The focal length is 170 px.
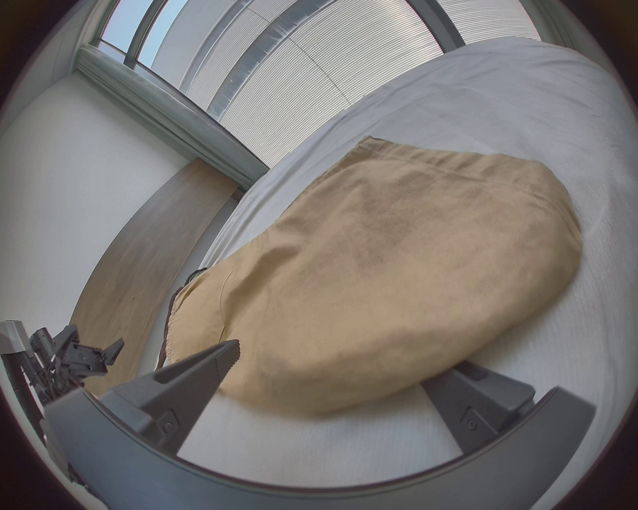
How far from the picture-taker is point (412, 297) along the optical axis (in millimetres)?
61

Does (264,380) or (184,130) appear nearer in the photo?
(264,380)

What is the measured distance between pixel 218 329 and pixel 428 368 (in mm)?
197

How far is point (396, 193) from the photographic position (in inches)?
4.42

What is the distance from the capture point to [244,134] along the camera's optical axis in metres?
0.97

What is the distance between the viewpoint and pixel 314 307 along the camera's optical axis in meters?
0.10

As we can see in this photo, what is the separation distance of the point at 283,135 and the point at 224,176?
0.53 m

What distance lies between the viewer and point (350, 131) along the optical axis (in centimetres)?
32.7

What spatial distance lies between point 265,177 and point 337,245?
100.4 centimetres

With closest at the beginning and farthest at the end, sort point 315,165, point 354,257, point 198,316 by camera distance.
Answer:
point 354,257 < point 198,316 < point 315,165

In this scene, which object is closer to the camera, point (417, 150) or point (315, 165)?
point (417, 150)

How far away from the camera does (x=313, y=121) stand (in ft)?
2.85

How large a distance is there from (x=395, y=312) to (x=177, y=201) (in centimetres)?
120.5

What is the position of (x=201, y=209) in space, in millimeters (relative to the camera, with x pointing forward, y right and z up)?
(929, -727, 287)

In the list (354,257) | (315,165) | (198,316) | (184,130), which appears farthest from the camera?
(184,130)

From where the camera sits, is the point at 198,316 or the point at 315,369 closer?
the point at 315,369

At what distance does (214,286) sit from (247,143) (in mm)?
1203

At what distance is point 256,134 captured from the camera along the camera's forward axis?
0.96 m

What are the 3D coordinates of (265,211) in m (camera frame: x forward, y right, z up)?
(0.412, -0.133, 0.109)

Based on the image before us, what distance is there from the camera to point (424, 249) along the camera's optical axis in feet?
0.24

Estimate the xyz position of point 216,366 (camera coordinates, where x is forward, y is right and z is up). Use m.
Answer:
(0.063, -0.047, -0.050)

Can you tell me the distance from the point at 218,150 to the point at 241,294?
1.20m

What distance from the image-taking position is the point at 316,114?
2.739 ft
